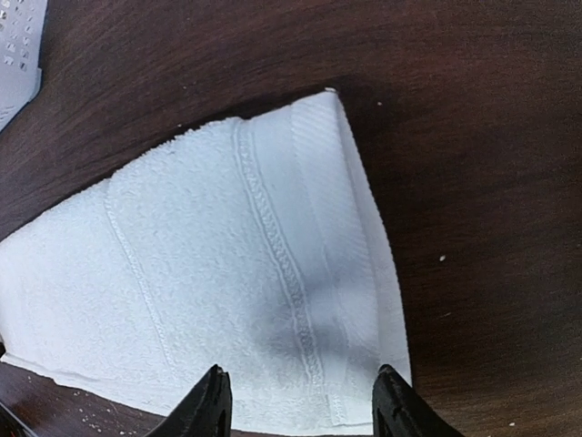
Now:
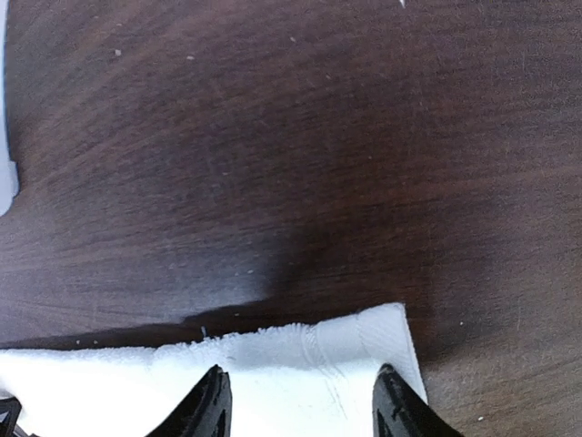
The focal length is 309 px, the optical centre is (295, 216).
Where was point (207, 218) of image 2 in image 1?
[172, 51]
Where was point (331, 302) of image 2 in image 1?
[254, 93]
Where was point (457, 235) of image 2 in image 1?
[358, 24]
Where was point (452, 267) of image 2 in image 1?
[357, 48]
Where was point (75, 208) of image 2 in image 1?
[81, 82]
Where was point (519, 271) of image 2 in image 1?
[431, 52]
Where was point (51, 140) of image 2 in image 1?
[74, 40]
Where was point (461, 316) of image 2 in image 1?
[378, 95]
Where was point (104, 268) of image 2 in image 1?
[90, 122]
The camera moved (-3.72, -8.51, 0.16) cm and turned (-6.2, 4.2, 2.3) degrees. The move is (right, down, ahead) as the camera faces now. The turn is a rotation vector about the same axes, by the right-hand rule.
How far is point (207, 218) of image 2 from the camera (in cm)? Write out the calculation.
In image 1: (172, 51)
Lens distortion: too large to triangulate
Estimated depth ≈ 10.4 cm
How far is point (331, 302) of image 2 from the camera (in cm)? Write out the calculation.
In image 1: (254, 93)
Lens distortion: too large to triangulate
Estimated depth ≈ 10.0 cm
